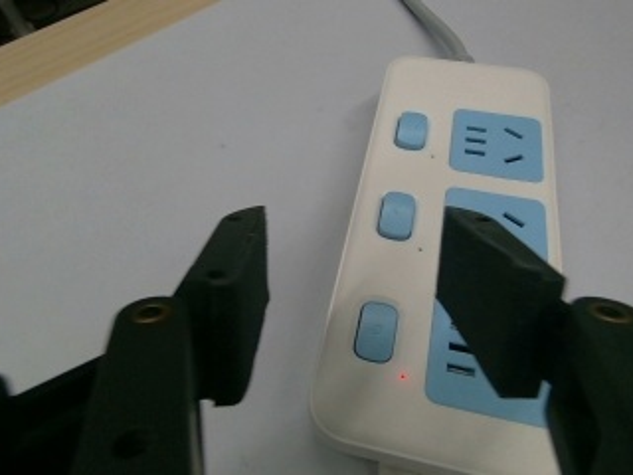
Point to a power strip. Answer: 420,119
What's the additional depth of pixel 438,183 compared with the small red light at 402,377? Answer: About 1.4 inches.
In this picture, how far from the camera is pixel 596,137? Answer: About 8.1 inches.
